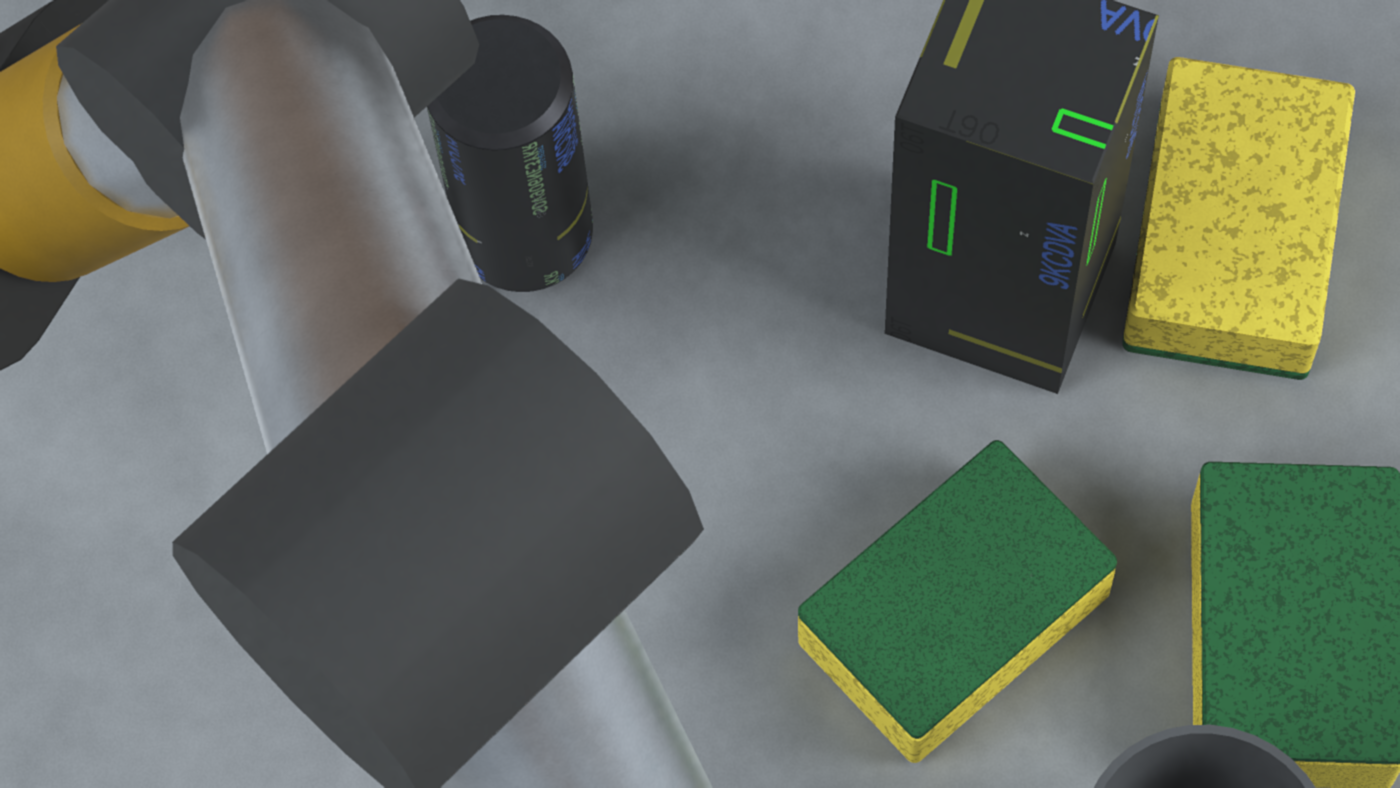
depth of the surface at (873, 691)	4.2 ft
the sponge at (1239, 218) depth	4.4 ft
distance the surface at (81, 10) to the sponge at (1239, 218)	1.5 ft
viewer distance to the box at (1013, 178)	4.0 ft
